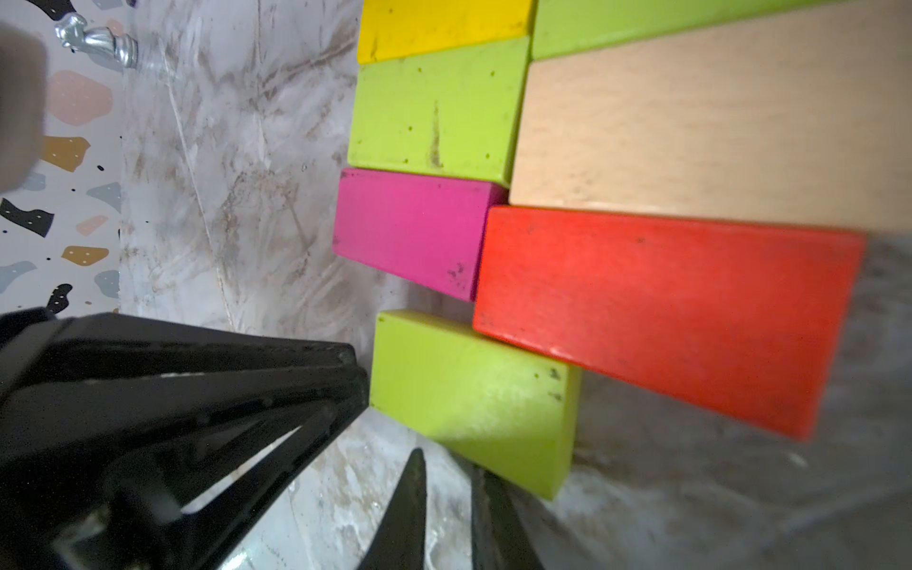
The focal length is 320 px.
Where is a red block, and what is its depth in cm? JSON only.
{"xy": [701, 311], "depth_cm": 5.3}
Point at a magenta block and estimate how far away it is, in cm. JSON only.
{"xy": [410, 220], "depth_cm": 9.1}
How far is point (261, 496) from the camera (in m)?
0.097
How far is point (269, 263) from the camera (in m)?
0.171
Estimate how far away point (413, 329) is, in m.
0.091
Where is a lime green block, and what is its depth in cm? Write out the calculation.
Location: (486, 396)
Edges: (452, 449), (494, 340)
Apparent size = sqrt((494 - 452)^2 + (449 - 340)^2) = 117 px
Real size: about 3.1 cm
Distance = focal length * real size / apparent size = 320 * 3.1 / 117 = 8.5 cm
